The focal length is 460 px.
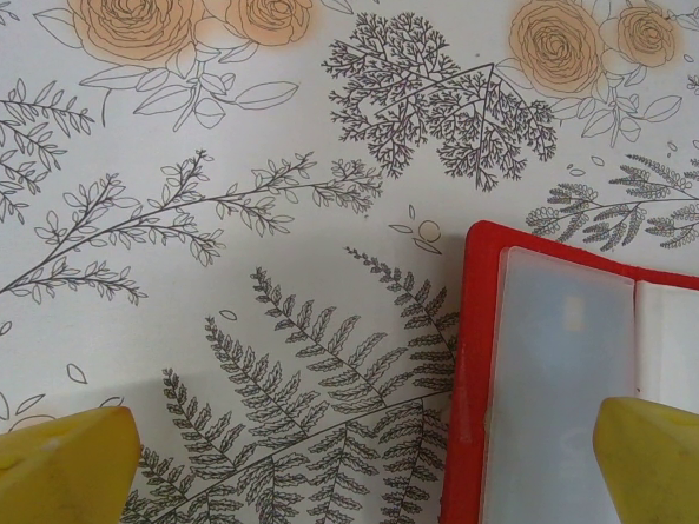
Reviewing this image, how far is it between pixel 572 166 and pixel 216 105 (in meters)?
0.12

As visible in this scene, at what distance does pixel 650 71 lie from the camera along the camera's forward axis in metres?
0.18

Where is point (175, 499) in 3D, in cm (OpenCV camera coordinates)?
(-4.8, 6.5, 12.6)

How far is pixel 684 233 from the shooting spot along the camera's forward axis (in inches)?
6.62

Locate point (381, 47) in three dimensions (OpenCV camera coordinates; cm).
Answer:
(1.1, -7.4, 15.6)

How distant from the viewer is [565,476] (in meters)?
0.13

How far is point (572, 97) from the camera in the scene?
0.550ft

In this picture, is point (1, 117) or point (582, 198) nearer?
point (1, 117)

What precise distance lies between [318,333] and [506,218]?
0.07 meters

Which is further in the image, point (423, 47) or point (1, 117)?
point (423, 47)

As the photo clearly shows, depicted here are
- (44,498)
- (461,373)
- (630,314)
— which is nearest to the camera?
(44,498)

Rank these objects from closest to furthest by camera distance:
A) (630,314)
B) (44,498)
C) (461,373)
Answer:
(44,498)
(461,373)
(630,314)

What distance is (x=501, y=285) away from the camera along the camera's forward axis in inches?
5.21

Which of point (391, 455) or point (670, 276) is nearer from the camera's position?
point (391, 455)

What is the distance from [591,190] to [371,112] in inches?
3.31

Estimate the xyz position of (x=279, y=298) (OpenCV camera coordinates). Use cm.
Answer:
(-2.1, 1.1, 13.8)

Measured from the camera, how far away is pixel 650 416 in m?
0.08

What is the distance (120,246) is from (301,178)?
0.185 ft

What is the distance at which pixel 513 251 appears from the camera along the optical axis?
0.444 ft

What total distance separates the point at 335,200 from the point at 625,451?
9.9 centimetres

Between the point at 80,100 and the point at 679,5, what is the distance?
0.23 metres

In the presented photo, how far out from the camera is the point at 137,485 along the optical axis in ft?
0.41

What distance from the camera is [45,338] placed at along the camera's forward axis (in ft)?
0.41
